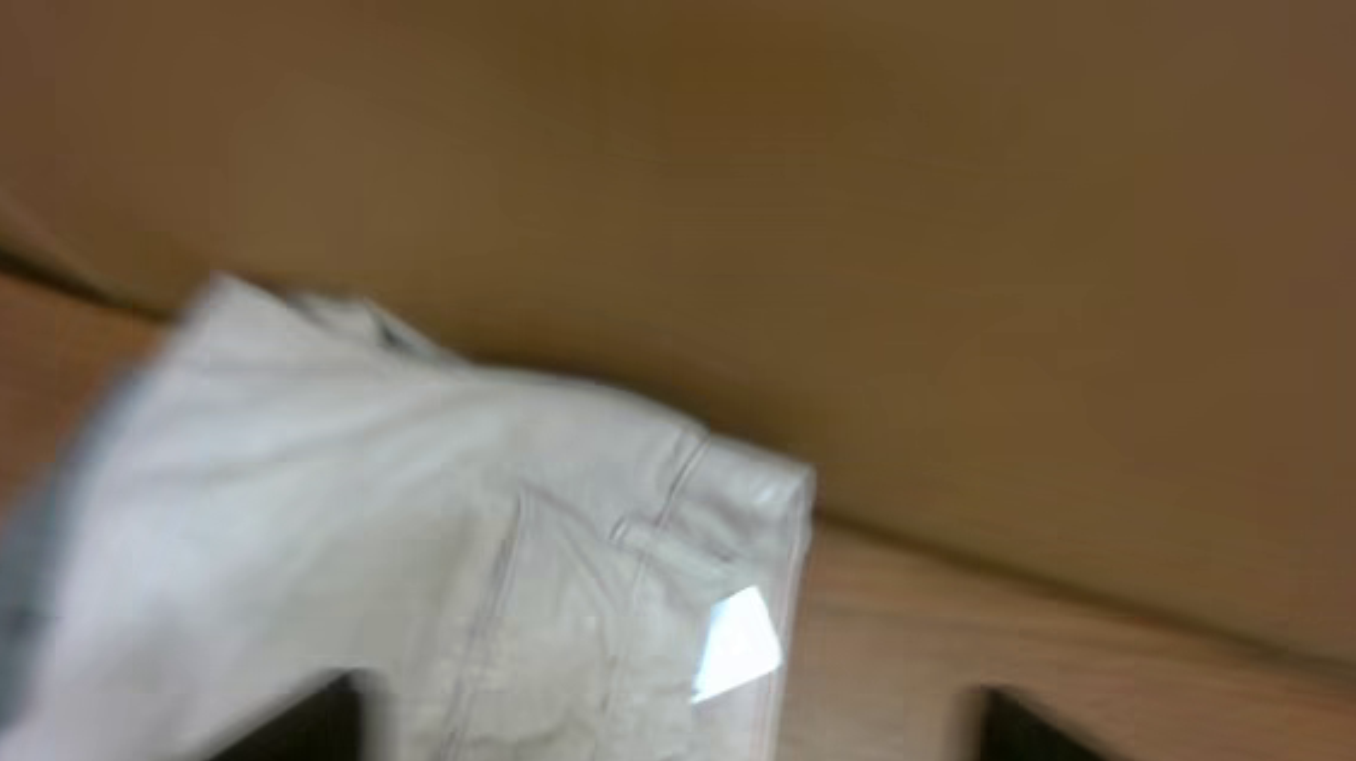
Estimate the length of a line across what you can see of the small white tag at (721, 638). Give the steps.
Real size ≈ 3.4 cm
Opposite edges: (710, 611), (741, 682)
Size in pixels = √((741 − 710)² + (682 − 611)²) = 77 px
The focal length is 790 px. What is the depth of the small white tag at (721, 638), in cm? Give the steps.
Distance from the camera = focal length × real size / size in pixels = 790 × 3.4 / 77 = 34.9 cm
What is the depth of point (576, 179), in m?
0.237
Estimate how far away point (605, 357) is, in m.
0.331
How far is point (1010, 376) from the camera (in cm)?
26.8
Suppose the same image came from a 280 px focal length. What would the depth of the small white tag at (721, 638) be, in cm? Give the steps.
Distance from the camera = focal length × real size / size in pixels = 280 × 3.4 / 77 = 12.4 cm
